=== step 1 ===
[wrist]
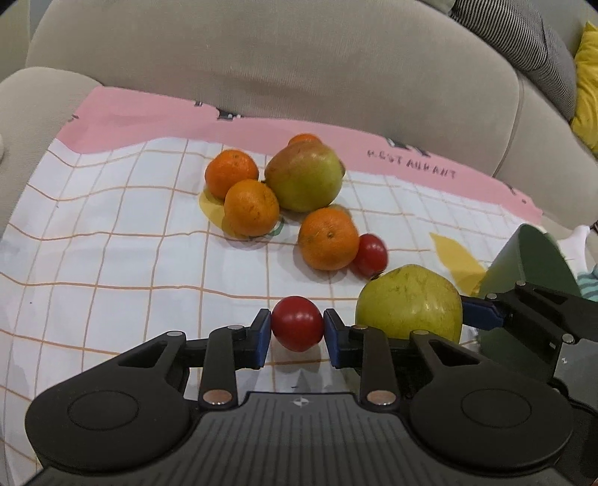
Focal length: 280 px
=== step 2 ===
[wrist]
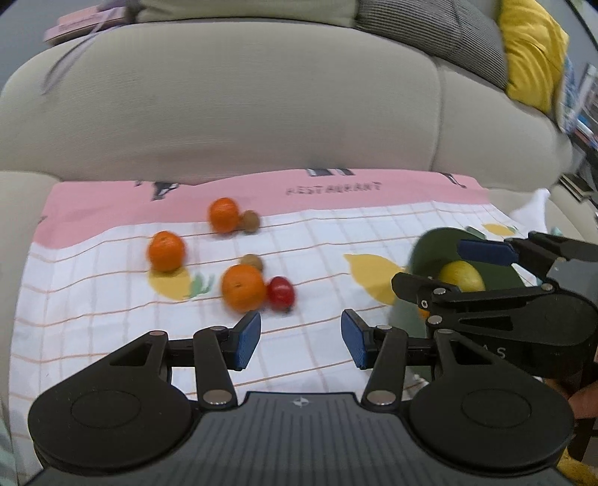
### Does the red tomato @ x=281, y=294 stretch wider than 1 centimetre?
Yep

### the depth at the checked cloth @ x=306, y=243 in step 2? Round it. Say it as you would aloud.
Thirty-five centimetres

